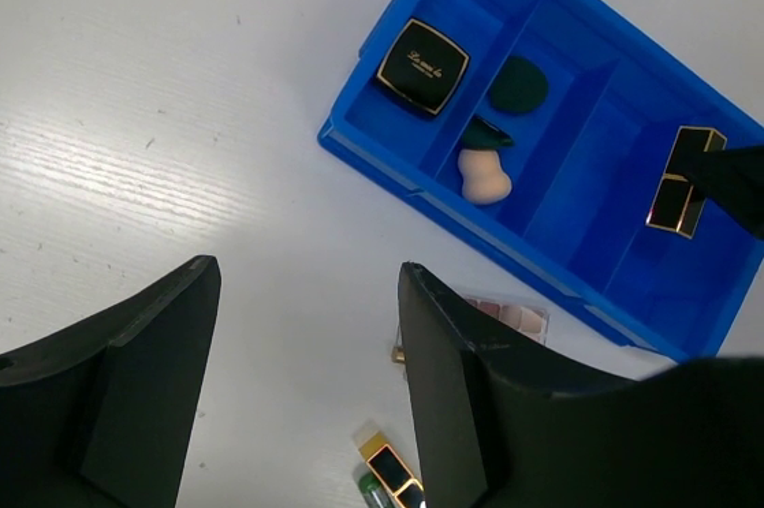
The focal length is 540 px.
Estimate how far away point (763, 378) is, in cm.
3.4
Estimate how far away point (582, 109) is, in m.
0.432
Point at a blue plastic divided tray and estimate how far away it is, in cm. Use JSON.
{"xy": [662, 291], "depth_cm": 47.1}
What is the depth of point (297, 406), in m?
0.425
